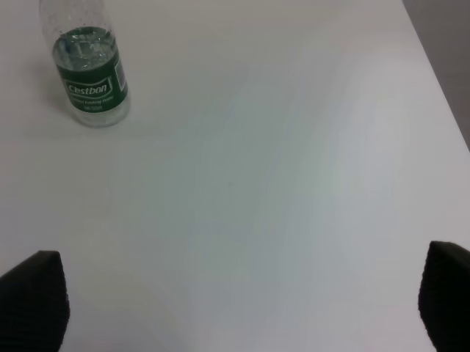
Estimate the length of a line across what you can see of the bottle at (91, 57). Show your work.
Actual size ≈ 5.2 cm
Edge pixels: (57, 68), (117, 50)
Apparent size = √((117 − 57)² + (68 − 50)²) = 63 px
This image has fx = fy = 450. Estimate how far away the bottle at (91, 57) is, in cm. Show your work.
Distance from the camera = focal length × actual size ÷ apparent size = 450 × 5.2 ÷ 63 = 37.1 cm
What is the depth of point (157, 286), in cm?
34.7
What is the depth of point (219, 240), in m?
0.378
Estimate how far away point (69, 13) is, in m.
0.355
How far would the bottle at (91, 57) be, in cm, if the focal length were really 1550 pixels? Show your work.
Distance from the camera = focal length × actual size ÷ apparent size = 1550 × 5.2 ÷ 63 = 127.9 cm
